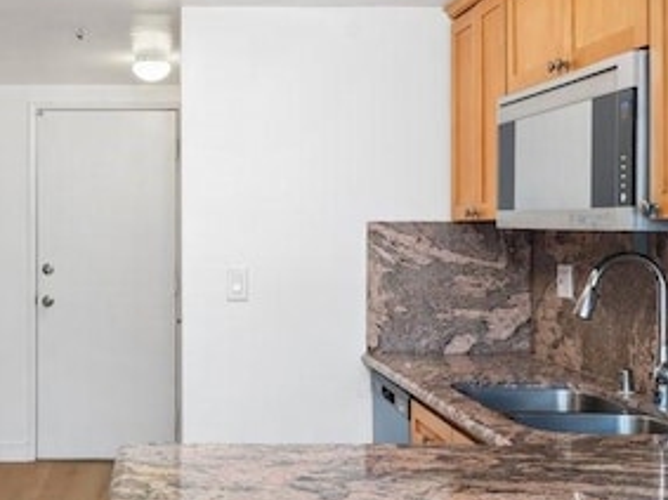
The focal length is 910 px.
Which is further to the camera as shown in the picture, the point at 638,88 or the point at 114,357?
the point at 114,357

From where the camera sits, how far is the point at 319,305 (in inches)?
130

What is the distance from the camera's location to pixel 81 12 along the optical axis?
323 centimetres

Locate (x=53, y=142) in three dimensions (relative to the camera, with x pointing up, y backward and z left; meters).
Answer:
(0.61, -4.94, 1.58)

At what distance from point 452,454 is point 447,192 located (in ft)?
5.45

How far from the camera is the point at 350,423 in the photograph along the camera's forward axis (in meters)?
3.31

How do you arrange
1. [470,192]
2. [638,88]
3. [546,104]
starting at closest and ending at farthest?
[638,88], [546,104], [470,192]

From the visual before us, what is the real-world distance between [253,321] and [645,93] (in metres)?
1.58

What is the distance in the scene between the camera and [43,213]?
16.2 feet

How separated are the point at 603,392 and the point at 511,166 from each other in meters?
0.70

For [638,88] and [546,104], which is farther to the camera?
[546,104]

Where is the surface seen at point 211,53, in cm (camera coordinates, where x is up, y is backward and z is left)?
(70, -319, 44)

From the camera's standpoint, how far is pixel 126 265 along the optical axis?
504 cm

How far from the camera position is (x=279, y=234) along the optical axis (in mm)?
3261

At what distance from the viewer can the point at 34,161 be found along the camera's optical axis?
489 cm

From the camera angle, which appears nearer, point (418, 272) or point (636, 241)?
point (636, 241)

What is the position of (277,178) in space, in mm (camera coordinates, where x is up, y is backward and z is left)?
(257, -3253, 207)

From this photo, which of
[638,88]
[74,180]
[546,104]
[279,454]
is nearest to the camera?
[279,454]

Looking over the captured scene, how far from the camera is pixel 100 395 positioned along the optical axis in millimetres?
5023

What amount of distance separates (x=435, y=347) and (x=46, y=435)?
2634 millimetres

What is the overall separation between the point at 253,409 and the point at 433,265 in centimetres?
83

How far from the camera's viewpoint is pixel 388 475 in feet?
5.43

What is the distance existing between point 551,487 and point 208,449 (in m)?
0.64
